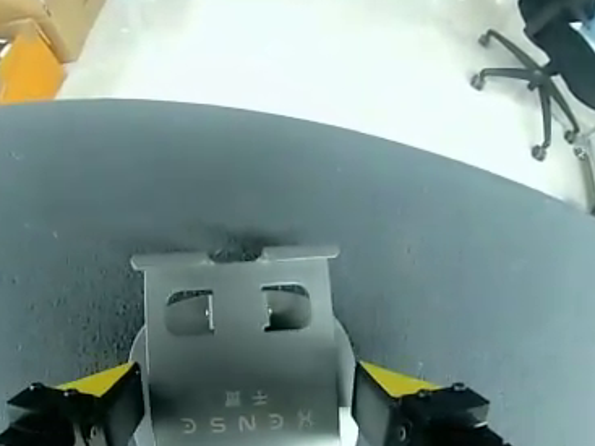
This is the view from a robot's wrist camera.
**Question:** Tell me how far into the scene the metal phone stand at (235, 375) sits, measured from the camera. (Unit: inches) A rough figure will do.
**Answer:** Around 4 in.

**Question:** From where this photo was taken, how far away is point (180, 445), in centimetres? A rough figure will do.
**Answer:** Around 8 cm.

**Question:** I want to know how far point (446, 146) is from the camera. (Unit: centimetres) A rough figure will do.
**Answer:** Around 111 cm.

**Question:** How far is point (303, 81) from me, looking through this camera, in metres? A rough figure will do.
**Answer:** Around 1.09 m.

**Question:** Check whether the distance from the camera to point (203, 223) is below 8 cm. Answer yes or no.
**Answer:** No.

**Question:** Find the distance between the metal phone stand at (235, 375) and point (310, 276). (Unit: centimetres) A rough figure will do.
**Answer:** Around 4 cm.

